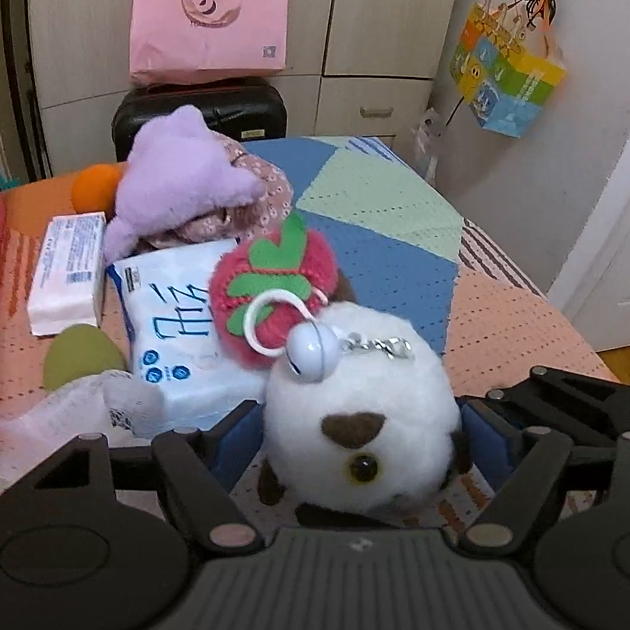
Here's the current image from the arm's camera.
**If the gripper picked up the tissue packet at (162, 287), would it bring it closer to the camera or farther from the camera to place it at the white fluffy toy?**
Closer.

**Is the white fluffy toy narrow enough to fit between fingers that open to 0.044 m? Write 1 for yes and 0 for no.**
0

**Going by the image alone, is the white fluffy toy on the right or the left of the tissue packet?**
Right.

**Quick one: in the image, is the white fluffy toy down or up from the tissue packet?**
Down.

